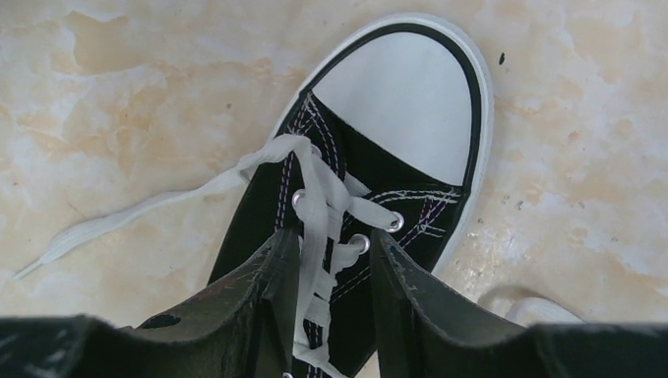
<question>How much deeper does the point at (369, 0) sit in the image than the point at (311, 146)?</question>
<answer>3.4 cm.</answer>
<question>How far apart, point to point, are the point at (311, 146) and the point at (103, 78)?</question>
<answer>11.8 cm.</answer>
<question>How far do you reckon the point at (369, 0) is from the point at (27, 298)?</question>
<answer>22.4 cm.</answer>
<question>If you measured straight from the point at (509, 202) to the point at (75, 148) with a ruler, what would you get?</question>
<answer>21.0 cm.</answer>
